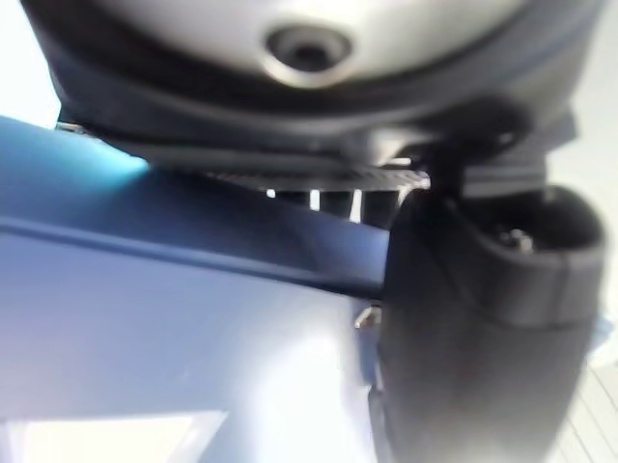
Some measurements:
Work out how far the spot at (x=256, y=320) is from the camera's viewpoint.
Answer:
about 0.066 m
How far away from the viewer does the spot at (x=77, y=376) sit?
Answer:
about 0.064 m
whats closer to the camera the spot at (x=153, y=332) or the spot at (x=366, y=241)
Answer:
the spot at (x=153, y=332)
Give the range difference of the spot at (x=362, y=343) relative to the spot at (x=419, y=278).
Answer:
about 0.022 m
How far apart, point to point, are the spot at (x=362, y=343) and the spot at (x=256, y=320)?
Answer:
about 0.030 m
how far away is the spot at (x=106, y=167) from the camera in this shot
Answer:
about 0.065 m
